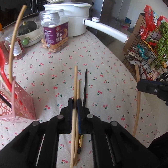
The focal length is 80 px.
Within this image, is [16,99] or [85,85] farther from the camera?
[85,85]

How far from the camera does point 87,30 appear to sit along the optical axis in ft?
1.335

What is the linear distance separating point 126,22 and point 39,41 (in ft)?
8.026

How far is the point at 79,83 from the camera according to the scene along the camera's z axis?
23.3 centimetres

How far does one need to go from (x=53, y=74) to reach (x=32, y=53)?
0.523 feet

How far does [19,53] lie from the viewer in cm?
21.6

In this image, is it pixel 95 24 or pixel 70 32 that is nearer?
pixel 95 24

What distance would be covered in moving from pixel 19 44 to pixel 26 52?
63 mm

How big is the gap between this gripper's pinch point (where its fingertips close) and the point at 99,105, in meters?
0.102

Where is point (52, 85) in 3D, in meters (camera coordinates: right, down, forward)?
(-0.089, 0.004, 0.215)

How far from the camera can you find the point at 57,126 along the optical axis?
0.064m

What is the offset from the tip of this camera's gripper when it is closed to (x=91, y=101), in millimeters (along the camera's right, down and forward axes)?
(37, 17, 80)

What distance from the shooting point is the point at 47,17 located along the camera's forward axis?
0.156 m

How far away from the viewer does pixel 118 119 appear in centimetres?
19.4

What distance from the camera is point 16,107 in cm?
8.8

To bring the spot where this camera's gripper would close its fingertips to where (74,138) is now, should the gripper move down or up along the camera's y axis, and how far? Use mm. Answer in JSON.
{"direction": "down", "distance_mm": 61}

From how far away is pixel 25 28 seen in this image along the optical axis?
207 millimetres

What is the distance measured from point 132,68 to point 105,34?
0.411 m

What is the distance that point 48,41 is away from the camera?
0.227 meters

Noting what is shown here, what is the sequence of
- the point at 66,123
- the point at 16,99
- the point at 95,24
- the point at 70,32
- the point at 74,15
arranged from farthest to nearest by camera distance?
the point at 70,32, the point at 95,24, the point at 74,15, the point at 16,99, the point at 66,123

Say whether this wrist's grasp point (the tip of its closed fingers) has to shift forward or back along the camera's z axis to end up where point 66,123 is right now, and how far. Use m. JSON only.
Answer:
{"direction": "back", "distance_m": 0.058}

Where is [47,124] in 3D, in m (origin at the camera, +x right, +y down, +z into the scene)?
(-0.037, 0.042, 0.068)

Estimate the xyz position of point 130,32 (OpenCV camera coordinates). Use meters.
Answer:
(1.480, -1.512, 1.708)

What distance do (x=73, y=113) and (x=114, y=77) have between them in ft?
0.662

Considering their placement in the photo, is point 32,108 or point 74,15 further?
point 74,15

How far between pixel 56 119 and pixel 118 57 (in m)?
0.921

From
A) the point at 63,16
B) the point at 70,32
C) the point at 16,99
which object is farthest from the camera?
the point at 70,32
